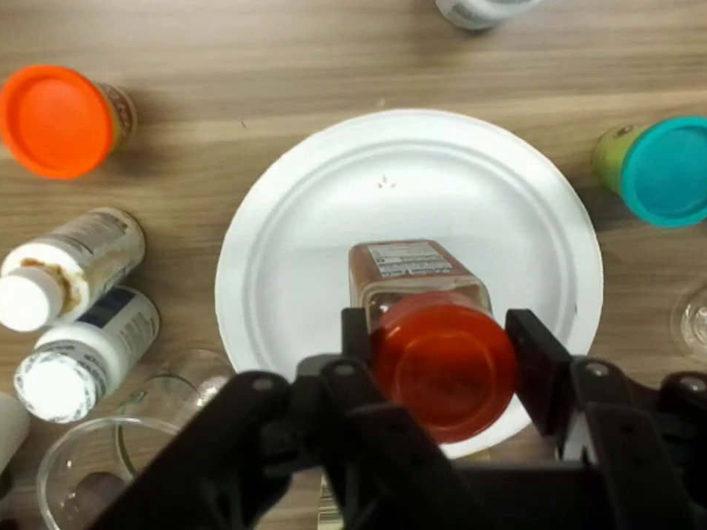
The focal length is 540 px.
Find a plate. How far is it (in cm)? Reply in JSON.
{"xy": [301, 244], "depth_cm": 31.6}
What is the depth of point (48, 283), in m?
0.23
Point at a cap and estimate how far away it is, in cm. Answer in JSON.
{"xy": [445, 378], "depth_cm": 15.0}
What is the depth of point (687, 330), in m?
0.33
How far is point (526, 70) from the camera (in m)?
0.28
